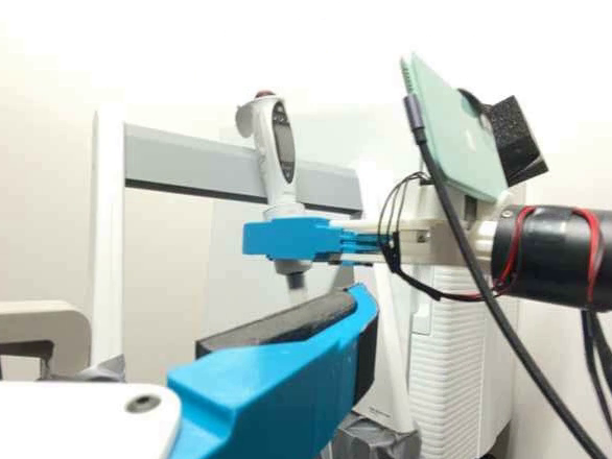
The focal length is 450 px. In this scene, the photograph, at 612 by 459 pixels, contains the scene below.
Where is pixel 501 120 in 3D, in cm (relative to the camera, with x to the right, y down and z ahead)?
(20.2, -11.3, 47.4)

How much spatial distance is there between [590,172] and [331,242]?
588 mm

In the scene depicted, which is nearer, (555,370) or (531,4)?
(555,370)

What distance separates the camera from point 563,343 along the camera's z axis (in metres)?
0.69

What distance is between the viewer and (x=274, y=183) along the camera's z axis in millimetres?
409

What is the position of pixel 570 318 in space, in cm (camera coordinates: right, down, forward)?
(39.5, 13.4, 68.4)

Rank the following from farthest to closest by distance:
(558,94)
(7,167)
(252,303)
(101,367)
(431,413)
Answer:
(7,167), (558,94), (252,303), (431,413), (101,367)

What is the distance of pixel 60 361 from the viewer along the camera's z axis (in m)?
0.30

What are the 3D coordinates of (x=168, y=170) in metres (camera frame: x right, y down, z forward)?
(-0.117, -0.050, 0.391)

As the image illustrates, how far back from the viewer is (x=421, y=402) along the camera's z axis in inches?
19.17

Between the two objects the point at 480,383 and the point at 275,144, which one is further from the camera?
the point at 480,383

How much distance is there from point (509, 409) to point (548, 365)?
91 millimetres

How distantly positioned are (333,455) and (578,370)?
1.449 feet

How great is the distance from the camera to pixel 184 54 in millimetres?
1073

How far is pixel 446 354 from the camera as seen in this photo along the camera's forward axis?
48.5cm

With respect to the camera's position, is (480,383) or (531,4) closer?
(480,383)

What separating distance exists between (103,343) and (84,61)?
848 mm

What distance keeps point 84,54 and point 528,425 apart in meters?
1.08

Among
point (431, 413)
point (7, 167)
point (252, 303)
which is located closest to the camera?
point (431, 413)

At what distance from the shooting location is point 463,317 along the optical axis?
515 mm

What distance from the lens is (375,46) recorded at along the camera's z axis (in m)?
1.00

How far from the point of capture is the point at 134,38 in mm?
1021

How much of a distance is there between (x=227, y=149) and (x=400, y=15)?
708 millimetres
